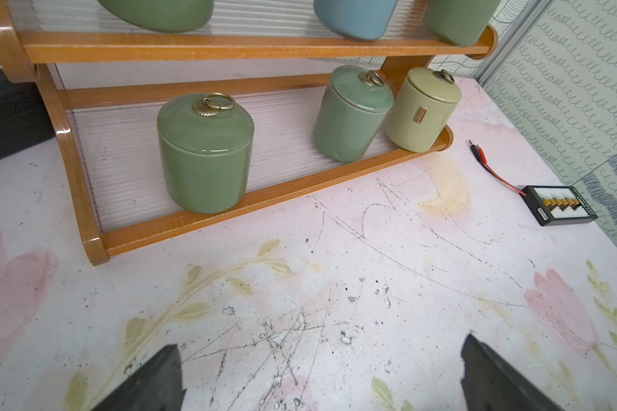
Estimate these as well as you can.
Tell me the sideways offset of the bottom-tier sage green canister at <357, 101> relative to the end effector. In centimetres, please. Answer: Right by 3.7cm
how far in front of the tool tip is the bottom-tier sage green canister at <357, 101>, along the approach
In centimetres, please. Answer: ~26.8cm
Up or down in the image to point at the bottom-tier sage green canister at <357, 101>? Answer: Up
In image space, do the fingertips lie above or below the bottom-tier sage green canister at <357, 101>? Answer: Below
